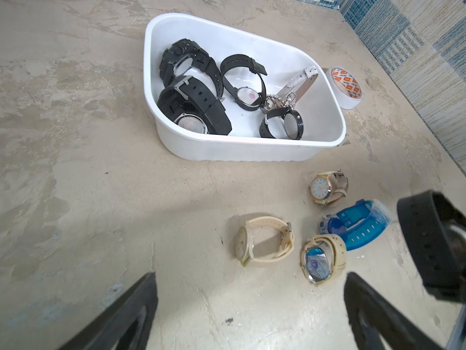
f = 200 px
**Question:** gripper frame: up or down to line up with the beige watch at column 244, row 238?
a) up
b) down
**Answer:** b

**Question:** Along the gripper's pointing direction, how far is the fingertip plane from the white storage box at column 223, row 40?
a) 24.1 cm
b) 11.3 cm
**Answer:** a

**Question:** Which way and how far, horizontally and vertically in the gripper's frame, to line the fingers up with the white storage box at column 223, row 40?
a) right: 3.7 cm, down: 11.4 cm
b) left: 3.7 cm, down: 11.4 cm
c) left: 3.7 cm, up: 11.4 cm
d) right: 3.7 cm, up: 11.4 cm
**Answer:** c

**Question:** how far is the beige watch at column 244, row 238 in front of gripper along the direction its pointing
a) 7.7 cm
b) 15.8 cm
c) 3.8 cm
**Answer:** a

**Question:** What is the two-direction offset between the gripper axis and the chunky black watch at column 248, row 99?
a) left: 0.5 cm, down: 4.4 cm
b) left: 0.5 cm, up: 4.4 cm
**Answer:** b

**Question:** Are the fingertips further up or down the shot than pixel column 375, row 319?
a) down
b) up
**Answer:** b

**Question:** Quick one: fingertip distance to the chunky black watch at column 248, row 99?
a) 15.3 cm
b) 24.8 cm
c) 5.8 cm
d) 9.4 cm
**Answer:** b

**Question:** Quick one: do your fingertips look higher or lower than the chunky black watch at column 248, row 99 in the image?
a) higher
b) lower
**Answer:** b

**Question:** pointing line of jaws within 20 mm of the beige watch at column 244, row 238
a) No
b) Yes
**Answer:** a

